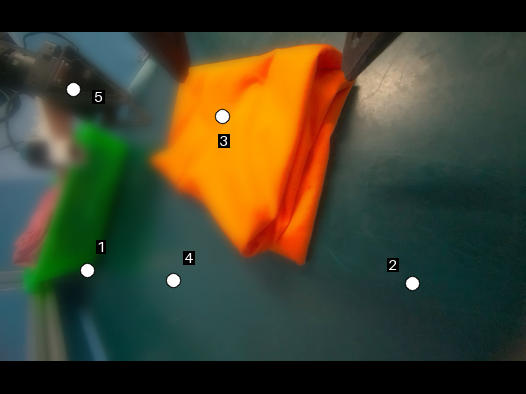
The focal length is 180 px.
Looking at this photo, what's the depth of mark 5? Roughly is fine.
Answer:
Around 23cm
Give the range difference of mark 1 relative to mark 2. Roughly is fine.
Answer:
Around 38cm
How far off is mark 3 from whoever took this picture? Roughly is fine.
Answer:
Around 23cm
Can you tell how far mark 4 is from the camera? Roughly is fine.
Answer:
Around 26cm
